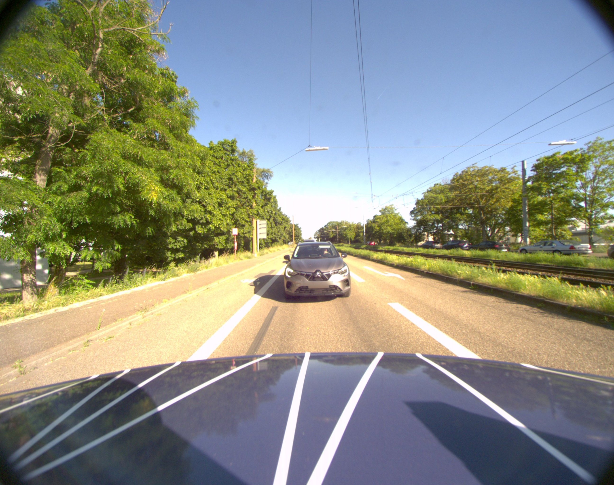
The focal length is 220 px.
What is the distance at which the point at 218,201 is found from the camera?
13.0 meters

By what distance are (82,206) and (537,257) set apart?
812 inches

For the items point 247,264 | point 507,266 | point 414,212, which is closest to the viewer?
point 507,266

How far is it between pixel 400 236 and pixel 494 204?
33997 mm

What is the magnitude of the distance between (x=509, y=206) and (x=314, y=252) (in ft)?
153

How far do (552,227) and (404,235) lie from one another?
113 ft

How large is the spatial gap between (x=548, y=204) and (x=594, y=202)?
559cm

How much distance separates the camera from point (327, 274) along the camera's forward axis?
207 inches

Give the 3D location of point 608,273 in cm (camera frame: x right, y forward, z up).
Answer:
(1272, 913, -121)

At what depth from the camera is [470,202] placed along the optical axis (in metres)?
33.2

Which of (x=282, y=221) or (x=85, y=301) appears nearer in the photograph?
(x=85, y=301)

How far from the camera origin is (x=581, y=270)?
9998mm

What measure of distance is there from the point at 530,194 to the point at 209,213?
3837cm

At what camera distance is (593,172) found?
79.6ft

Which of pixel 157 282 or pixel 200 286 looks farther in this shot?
pixel 157 282

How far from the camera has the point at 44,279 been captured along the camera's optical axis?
1744 cm

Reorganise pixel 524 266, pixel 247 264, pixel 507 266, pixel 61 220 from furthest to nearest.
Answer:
pixel 247 264 → pixel 507 266 → pixel 524 266 → pixel 61 220

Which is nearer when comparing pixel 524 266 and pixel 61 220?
pixel 61 220

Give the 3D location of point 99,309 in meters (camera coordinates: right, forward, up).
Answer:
(-5.60, 5.79, -1.75)

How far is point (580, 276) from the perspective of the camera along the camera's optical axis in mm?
9220

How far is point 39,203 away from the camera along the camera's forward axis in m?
6.37

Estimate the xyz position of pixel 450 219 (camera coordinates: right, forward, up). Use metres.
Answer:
(29.50, 44.62, 5.18)

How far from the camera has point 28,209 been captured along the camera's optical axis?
5.40 meters
